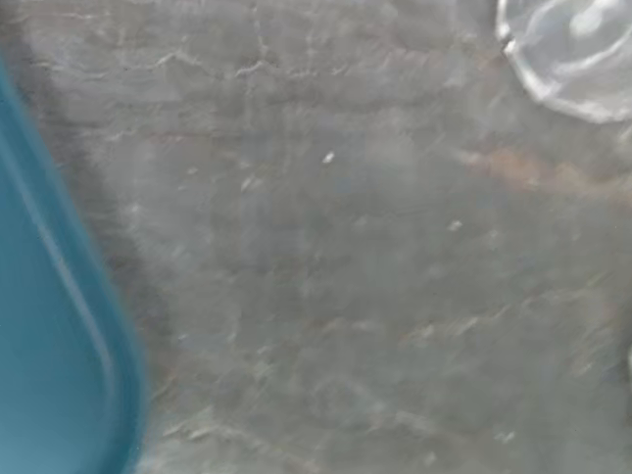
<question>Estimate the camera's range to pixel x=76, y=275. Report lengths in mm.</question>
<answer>Roughly 166 millimetres.</answer>
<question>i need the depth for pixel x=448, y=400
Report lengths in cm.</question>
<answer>Roughly 21.5 centimetres.</answer>
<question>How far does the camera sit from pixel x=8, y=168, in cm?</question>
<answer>Roughly 15.9 centimetres.</answer>
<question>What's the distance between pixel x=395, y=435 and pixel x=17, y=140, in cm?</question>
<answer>Roughly 13.3 centimetres.</answer>
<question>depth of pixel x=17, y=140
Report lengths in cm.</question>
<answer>Roughly 16.1 centimetres.</answer>
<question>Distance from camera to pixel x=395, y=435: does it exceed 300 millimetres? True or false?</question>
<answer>False.</answer>
